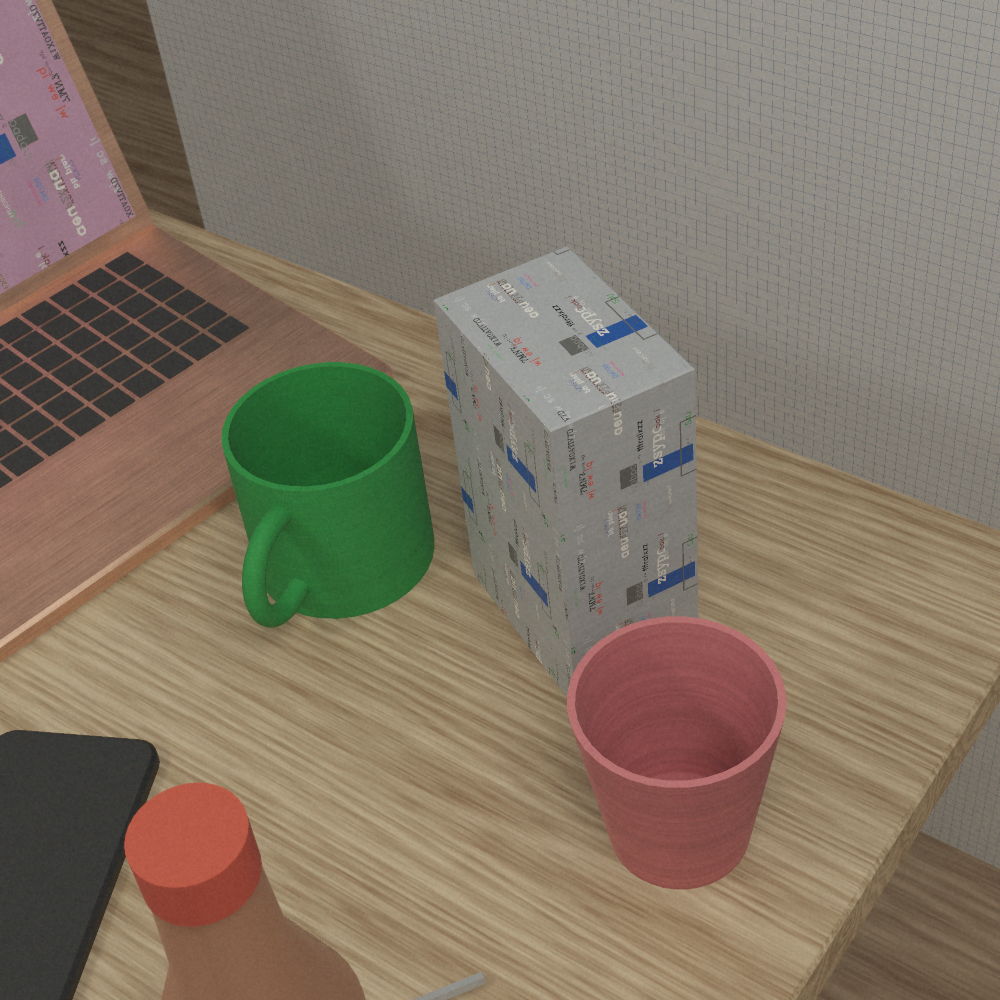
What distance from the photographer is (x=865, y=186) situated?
3.490 ft

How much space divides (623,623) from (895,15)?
1.542 feet

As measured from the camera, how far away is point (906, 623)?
73.1 cm

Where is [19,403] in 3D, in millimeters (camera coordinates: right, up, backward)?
(-249, 50, -874)

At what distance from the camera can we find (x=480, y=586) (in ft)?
2.526

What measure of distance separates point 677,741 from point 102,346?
0.407 metres

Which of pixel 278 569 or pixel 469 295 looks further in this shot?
pixel 278 569

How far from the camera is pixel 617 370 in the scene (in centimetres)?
62.2

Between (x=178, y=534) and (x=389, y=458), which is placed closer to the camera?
(x=389, y=458)

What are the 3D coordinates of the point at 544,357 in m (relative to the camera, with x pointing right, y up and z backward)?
(0.017, 0.053, -0.631)

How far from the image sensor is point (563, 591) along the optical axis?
26.12 inches

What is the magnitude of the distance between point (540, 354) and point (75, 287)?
406mm

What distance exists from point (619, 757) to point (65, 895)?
0.734ft

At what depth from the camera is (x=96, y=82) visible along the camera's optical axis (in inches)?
99.24

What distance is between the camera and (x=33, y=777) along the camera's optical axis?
2.309 ft

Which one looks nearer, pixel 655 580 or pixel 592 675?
pixel 592 675

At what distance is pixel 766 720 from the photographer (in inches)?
24.53
